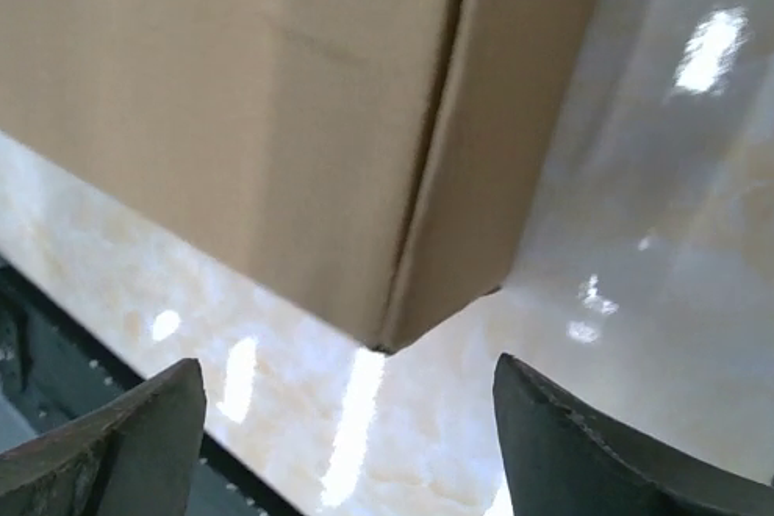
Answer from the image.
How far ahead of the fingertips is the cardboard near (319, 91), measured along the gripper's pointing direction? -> 3.5 cm from the fingertips.
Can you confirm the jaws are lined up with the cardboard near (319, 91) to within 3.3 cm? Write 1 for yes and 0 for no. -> 0
